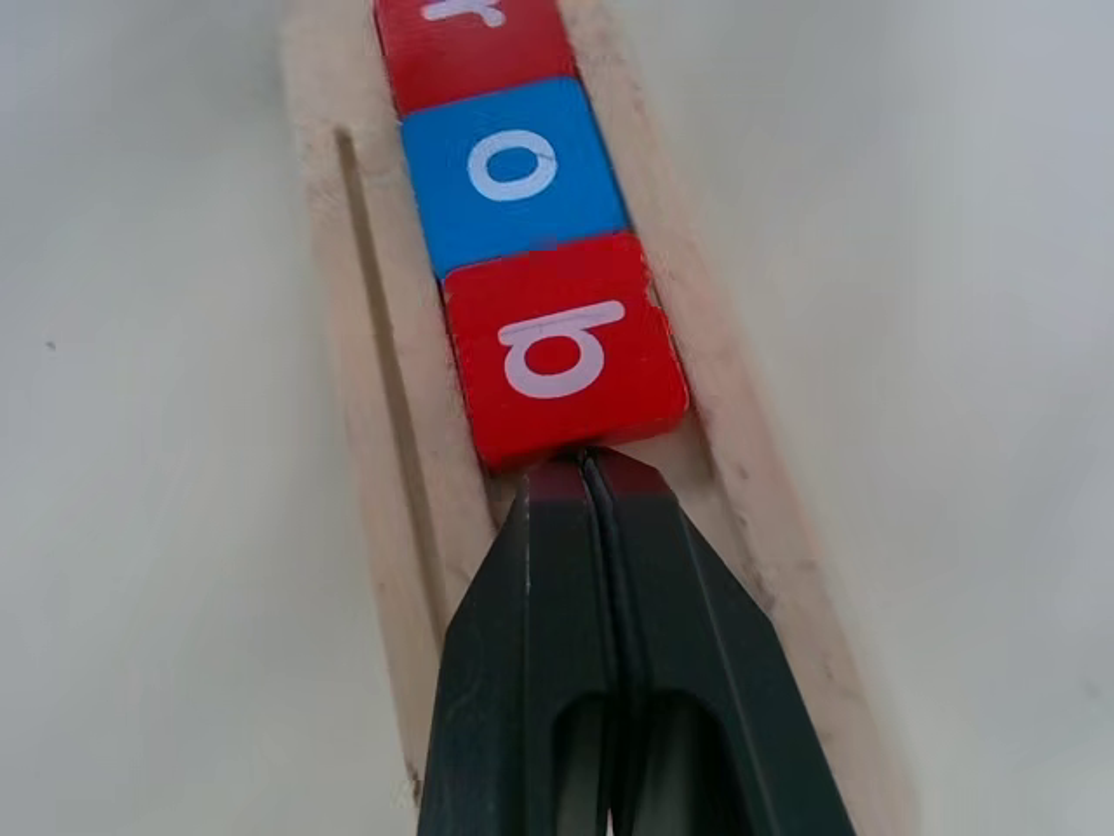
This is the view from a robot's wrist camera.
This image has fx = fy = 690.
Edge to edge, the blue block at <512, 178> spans 1.2 inches.
